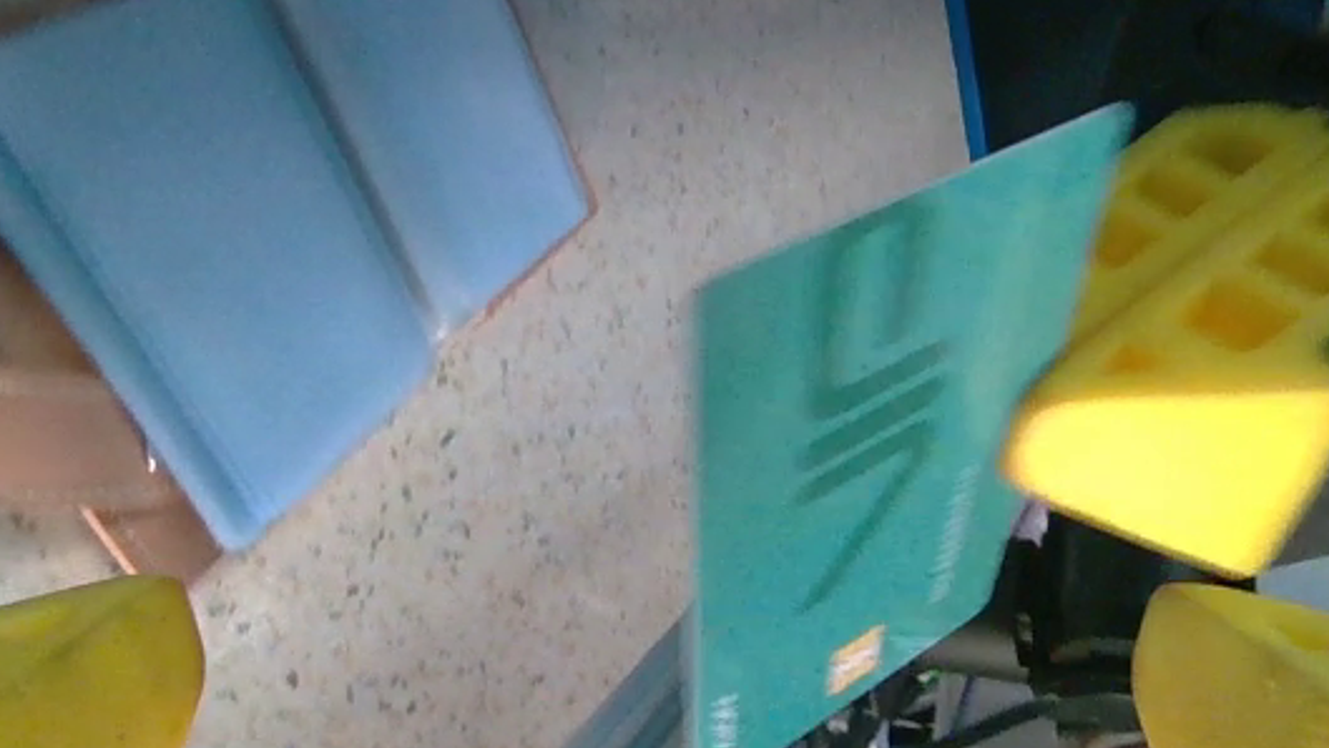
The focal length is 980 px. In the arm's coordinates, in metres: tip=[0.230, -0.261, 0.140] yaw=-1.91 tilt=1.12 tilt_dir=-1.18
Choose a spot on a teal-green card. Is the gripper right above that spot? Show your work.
Teal-green card: pixel (875, 480)
Going straight down, the gripper lands at: (27, 551)
Gap right in the picture ≈ 0.025 m
Gap up in the picture ≈ 0.014 m
Picture right, in the arm's axes = (cos(yaw), sin(yaw)) = (cos(-1.91), sin(-1.91)) = (-0.333, -0.943)
Picture up, in the arm's axes = (-sin(yaw), cos(yaw)) = (0.943, -0.333)
Move = gap right · picture right + gap up · picture up = 0.025 · (-0.333, -0.943) + 0.014 · (0.943, -0.333) = (0.005, -0.028) m
New position = tip + move = (0.230, -0.261) + (0.005, -0.028) = (0.235, -0.289) m
Distance to move = √(0.005² + (-0.028)²) = 0.028 m
Lined up (within 0.02 m)? 0.028 ≥ 0.02, so no
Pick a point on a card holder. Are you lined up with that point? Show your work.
Card holder: pixel (224, 254)
Going straight down, the gripper lands at: (27, 551)
Gap right in the picture ≈ 0.023 m
Gap up in the picture ≈ 0.053 m
Picture right, in the arm's axes = (cos(yaw), sin(yaw)) = (cos(-1.91), sin(-1.91)) = (-0.333, -0.943)
Picture up, in the arm's axes = (-sin(yaw), cos(yaw)) = (0.943, -0.333)
Move = gap right · picture right + gap up · picture up = 0.023 · (-0.333, -0.943) + 0.053 · (0.943, -0.333) = (0.042, -0.039) m
New position = tip + move = (0.230, -0.261) + (0.042, -0.039) = (0.272, -0.300) m
Distance to move = √(0.042² + (-0.039)²) = 0.057 m
Lined up (within 0.02 m)? 0.057 ≥ 0.02, so no
